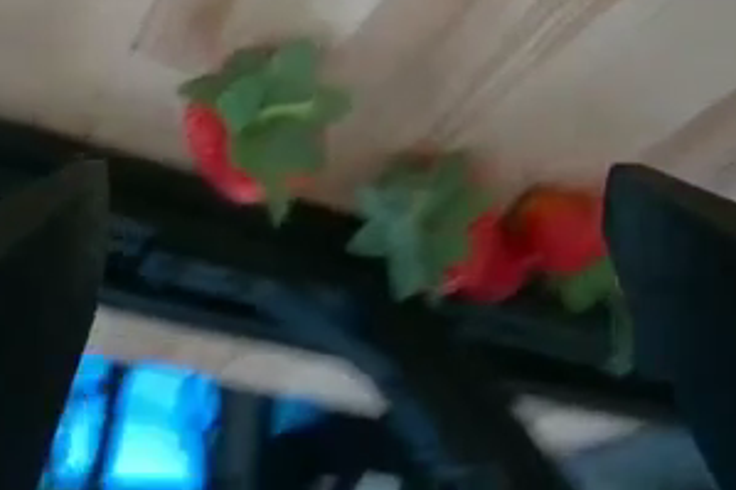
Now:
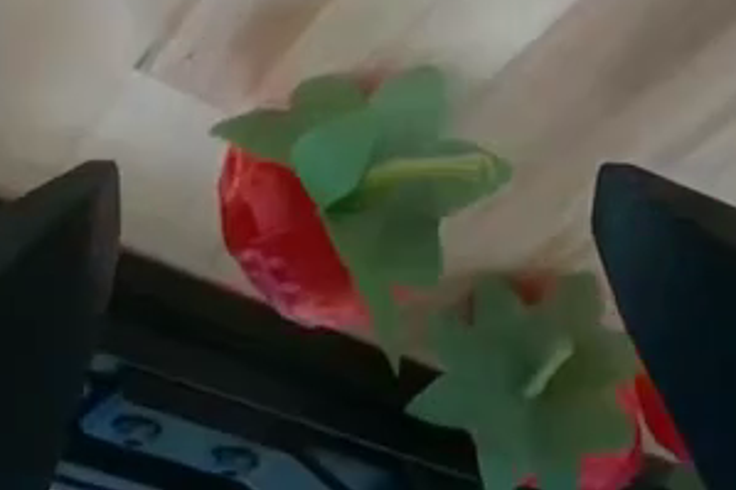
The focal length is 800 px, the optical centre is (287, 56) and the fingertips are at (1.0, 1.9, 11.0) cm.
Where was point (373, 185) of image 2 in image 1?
[263, 121]
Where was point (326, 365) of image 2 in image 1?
[285, 219]
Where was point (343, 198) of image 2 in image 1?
[243, 130]
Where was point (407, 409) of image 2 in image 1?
[346, 247]
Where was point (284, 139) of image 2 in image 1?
[214, 95]
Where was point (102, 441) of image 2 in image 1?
[152, 279]
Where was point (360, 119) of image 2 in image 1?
[258, 77]
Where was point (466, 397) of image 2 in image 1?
[383, 236]
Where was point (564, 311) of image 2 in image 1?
[444, 175]
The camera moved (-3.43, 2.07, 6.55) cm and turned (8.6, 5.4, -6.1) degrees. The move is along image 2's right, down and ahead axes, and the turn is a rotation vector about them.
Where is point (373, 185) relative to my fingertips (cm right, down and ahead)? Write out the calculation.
Match in image 1: (263, 121)
Lens distortion: small
Without the rotation = (263, 121) rotated by (-8.6, -5.4, 6.1) degrees = (172, 238)
Parallax in x = 172 - 373 = -201 px
Pixels from centre = 172 - 287 = -115 px
Depth = (focal length × move right - pixels from centre × move ahead) / parallax = (800 × (-3.43) - (-115) × 6.55) / (-201) = (-2744 - (-753.25)) / (-201) = -1990.75 / (-201) = 9.9 cm
Right of the camera = (x - centre x) × depth / focal length = (373 - 287) × 9.9 / 800 = 1.1 cm
Down from the camera = (y - centre y) × depth / focal length = (185 - 56) × 9.9 / 800 = 1.6 cm
Offset = (right, down, depth) - fingertips = (1.1, 1.6, 9.9) - (1.0, 1.9, 11.0) = (0.1, -0.3, -1.1) cm
Between the fingers? yes
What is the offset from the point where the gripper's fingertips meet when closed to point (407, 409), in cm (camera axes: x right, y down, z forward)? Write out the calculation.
Match in image 1: (346, 247)
Lens distortion: small
Without the rotation = (346, 247) rotated by (-8.6, -5.4, 6.1) degrees = (243, 381)
Parallax in x = 243 - 407 = -164 px
Pixels from centre = 243 - 287 = -44 px
Depth = (focal length × move right - pixels from centre × move ahead) / parallax = (800 × (-3.43) - (-44) × 6.55) / (-164) = (-2744 - (-288.2)) / (-164) = -2455.8 / (-164) = 15.0 cm
Right of the camera = (x - centre x) × depth / focal length = (407 - 287) × 15.0 / 800 = 2.2 cm
Down from the camera = (y - centre y) × depth / focal length = (409 - 56) × 15.0 / 800 = 6.6 cm
Offset = (right, down, depth) - fingertips = (2.2, 6.6, 15.0) - (1.0, 1.9, 11.0) = (1.2, 4.7, 4.0) cm
Between the fingers? no
